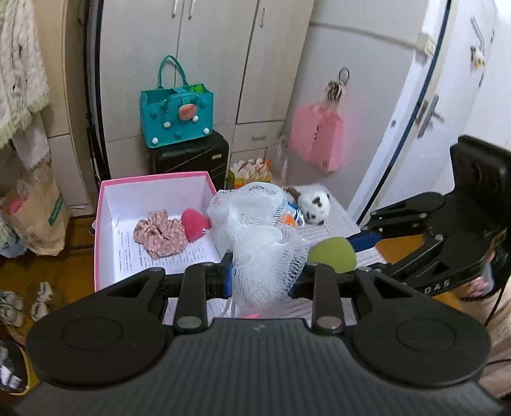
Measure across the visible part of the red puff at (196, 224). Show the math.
True size ≈ 5.8 cm
Edge pixels: (191, 208), (200, 237)
Size in pixels = √((200 − 191)² + (237 − 208)²) = 30 px
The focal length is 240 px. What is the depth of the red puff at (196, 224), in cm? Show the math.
Depth = focal length × true size ÷ size in pixels = 240 × 5.8 ÷ 30 = 46.4 cm
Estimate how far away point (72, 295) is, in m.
0.79
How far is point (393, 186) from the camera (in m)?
1.04
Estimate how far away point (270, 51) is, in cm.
103.2
